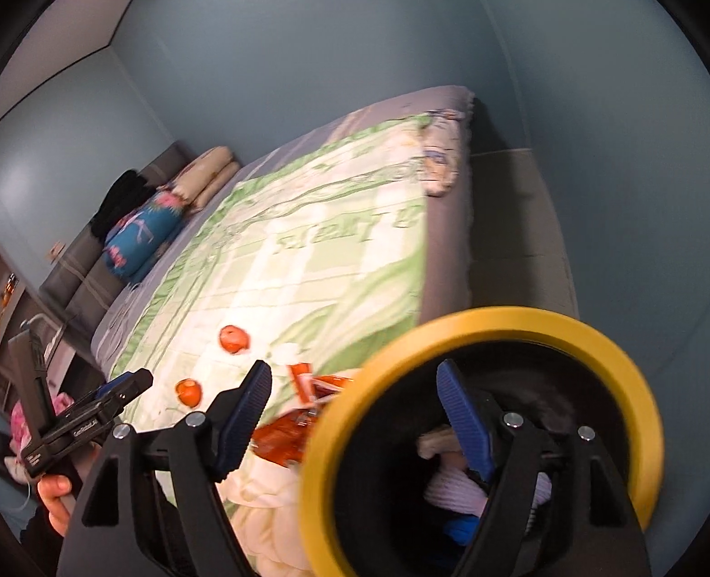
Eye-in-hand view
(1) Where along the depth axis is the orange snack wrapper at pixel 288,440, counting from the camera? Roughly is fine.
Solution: 24 centimeters
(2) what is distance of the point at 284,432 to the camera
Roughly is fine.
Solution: 24 centimeters
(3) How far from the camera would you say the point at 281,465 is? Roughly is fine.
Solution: 26 centimeters
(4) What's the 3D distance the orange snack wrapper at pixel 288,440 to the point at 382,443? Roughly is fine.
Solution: 10 centimeters
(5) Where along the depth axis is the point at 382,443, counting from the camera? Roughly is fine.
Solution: 22 centimeters
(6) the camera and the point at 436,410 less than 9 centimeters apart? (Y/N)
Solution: N
